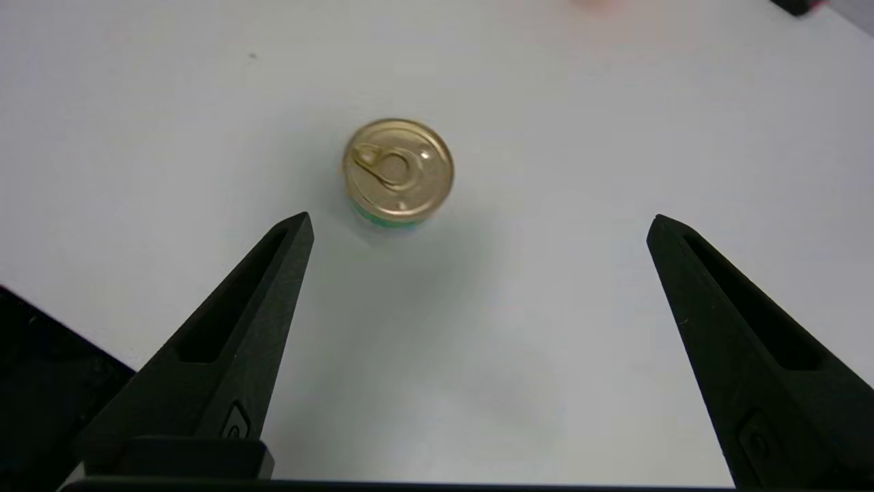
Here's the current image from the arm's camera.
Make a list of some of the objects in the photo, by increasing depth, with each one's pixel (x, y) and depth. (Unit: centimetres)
- black object: [786, 413], 6.8 cm
- black object: [53, 381], 22.9 cm
- small gold tin can: [397, 173], 26.3 cm

